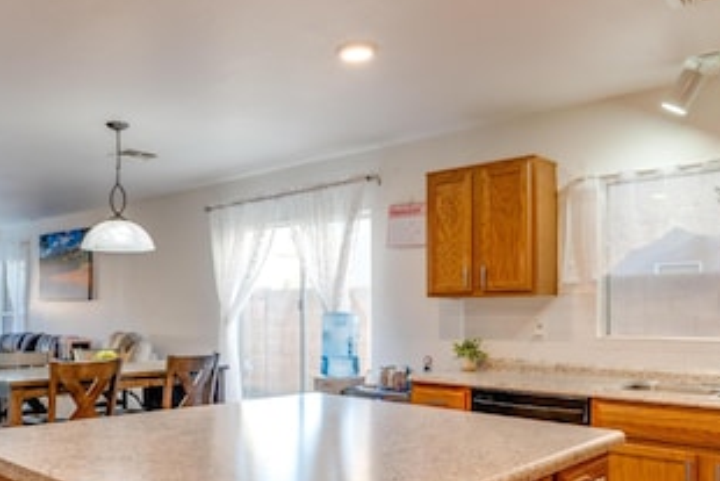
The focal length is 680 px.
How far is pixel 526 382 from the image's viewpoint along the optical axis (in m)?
3.80

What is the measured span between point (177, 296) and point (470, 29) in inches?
173

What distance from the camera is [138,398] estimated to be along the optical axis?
5776 mm

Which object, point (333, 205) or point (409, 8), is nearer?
point (409, 8)

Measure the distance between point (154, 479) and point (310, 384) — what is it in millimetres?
4003

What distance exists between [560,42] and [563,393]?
5.37ft

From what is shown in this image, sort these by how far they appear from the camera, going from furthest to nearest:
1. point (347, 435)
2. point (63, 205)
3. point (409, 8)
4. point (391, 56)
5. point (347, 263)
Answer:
point (63, 205) → point (347, 263) → point (391, 56) → point (409, 8) → point (347, 435)

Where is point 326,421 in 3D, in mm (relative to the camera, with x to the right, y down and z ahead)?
(-122, 622, 2277)

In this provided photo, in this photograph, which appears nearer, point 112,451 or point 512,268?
point 112,451

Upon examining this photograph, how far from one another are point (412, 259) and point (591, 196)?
48.2 inches

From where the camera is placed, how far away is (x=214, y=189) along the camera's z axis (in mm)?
6190

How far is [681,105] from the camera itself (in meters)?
3.68

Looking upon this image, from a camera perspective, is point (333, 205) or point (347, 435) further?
point (333, 205)

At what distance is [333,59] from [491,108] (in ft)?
4.12

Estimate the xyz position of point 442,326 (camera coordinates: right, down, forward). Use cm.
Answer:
(53, 59, 464)

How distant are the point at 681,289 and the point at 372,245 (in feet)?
6.59

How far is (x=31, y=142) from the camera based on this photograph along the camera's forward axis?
4.54 metres

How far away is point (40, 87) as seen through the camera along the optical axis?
11.4 feet

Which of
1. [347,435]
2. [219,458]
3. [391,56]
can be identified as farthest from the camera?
[391,56]

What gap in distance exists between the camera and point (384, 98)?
13.0 ft

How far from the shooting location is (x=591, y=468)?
206 cm

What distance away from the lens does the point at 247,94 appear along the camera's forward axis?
12.3ft

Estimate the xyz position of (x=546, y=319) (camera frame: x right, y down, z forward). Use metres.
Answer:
(1.09, 0.49, 4.23)
